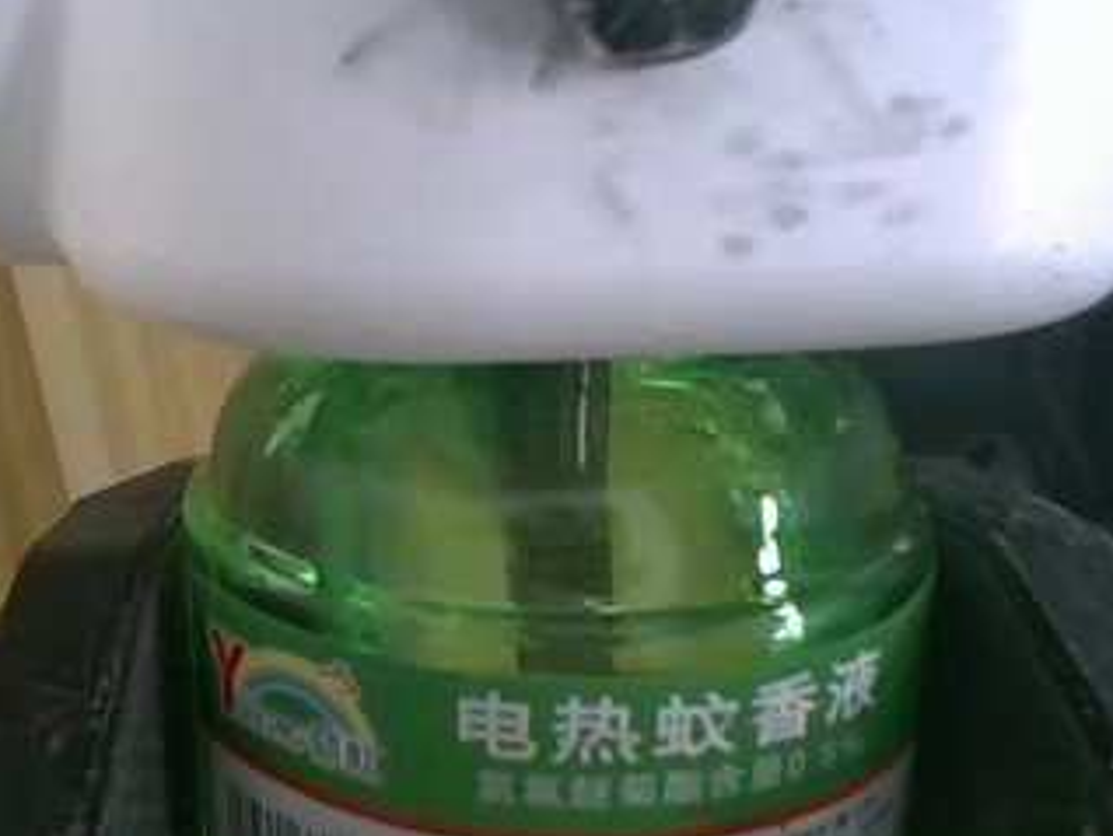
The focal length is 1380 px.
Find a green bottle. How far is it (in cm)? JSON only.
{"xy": [561, 638], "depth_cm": 6.2}
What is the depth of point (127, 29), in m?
0.061
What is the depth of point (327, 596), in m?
0.065
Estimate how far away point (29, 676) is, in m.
0.067
